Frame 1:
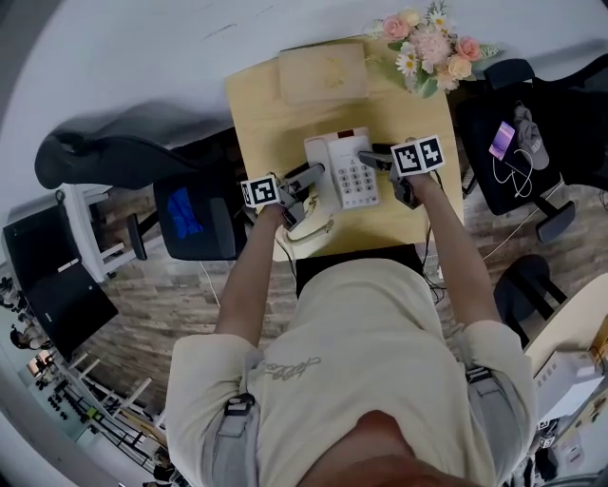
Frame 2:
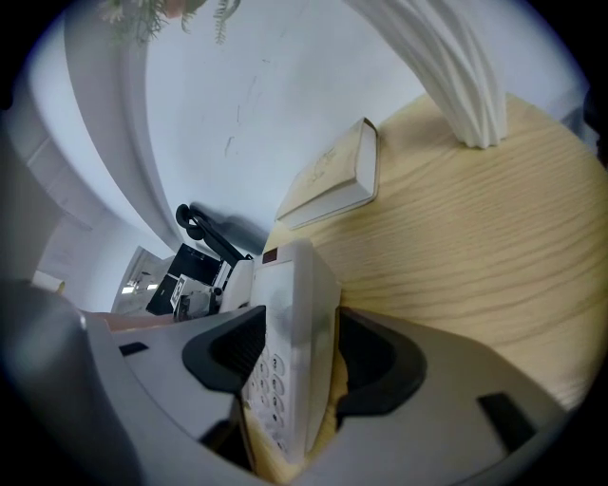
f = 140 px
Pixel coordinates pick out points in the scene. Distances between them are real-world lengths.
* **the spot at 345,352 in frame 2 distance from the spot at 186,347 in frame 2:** 3.5 inches
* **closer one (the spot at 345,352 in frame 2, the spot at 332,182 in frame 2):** The spot at 345,352 in frame 2
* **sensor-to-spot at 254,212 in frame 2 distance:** 23.5 inches
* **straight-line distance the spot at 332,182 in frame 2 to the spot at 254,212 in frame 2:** 19.7 inches
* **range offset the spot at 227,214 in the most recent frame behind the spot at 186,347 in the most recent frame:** 25.2 inches
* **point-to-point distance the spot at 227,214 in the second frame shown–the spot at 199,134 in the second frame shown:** 16.6 inches
